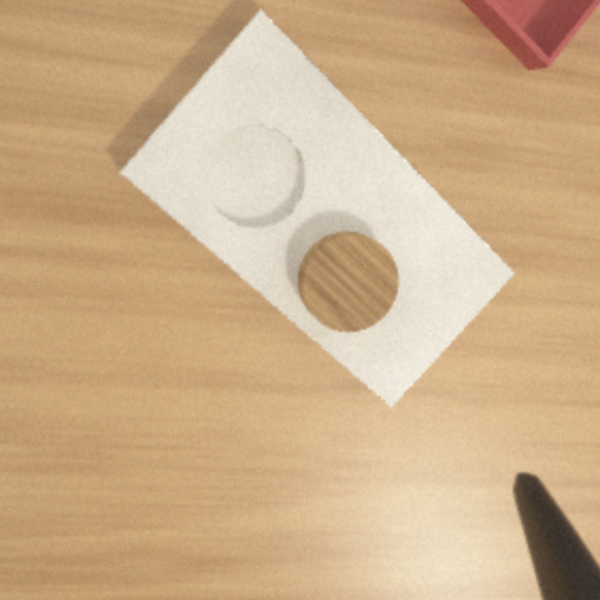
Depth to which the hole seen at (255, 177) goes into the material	0.004 m
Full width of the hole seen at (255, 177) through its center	0.030 m
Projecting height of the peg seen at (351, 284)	0.008 m
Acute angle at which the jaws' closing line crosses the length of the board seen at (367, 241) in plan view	43°
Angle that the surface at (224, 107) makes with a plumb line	90°
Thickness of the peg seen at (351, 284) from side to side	0.030 m
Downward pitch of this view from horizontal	73°
